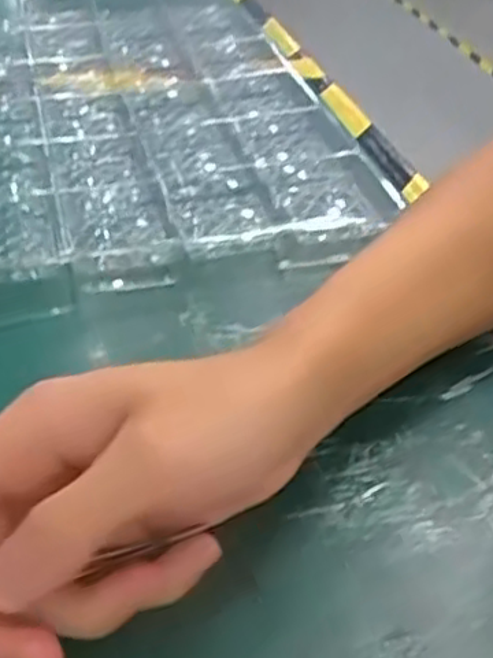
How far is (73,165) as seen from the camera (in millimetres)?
518

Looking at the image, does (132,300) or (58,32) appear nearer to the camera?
(132,300)

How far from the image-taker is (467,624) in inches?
10.51

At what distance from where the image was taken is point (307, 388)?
0.270m

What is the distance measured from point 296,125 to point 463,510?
1.081 ft

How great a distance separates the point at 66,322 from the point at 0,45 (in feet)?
1.223

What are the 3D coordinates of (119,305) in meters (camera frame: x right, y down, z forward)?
(-0.062, -0.011, 0.405)

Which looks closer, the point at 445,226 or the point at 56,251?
the point at 445,226

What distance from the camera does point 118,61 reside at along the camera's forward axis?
662 millimetres

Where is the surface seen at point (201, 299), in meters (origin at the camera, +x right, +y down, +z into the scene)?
(-0.022, -0.014, 0.410)

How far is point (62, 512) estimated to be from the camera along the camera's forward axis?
22.5cm

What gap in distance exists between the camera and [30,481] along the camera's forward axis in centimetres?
24.2

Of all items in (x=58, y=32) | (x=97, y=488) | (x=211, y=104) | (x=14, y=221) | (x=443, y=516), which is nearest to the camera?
(x=97, y=488)

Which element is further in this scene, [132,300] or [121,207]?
[121,207]

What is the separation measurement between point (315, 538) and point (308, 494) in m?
0.021

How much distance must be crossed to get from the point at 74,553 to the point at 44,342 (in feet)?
0.615

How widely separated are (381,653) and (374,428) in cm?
10.6

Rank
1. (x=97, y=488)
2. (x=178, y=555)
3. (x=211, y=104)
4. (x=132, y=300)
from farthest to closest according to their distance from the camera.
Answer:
(x=211, y=104) → (x=132, y=300) → (x=178, y=555) → (x=97, y=488)

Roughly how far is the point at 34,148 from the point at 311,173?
17.4 centimetres

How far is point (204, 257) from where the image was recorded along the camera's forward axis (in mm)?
432

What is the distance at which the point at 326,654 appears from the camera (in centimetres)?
25.6

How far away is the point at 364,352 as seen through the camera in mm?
298

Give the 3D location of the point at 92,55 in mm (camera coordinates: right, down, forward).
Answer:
(-121, -213, 671)
